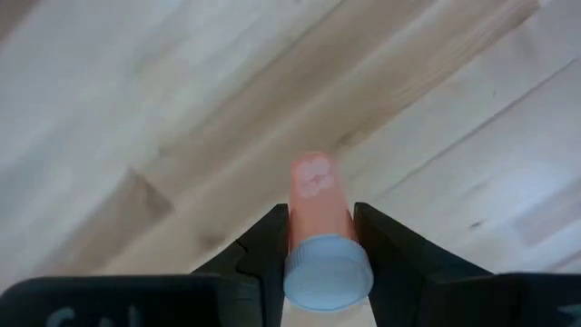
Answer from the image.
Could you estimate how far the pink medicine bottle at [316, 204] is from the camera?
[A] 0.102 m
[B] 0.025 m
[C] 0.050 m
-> [A] 0.102 m
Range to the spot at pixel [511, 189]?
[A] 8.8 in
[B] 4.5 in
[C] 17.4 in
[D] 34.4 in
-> [A] 8.8 in
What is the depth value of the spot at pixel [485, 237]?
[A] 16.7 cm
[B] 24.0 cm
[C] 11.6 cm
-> [B] 24.0 cm
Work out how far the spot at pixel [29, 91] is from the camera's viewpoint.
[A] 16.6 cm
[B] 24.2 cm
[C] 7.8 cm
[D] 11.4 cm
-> [A] 16.6 cm
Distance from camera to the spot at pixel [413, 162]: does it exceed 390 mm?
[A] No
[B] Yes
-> [A] No
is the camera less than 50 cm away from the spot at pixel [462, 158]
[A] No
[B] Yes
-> [B] Yes
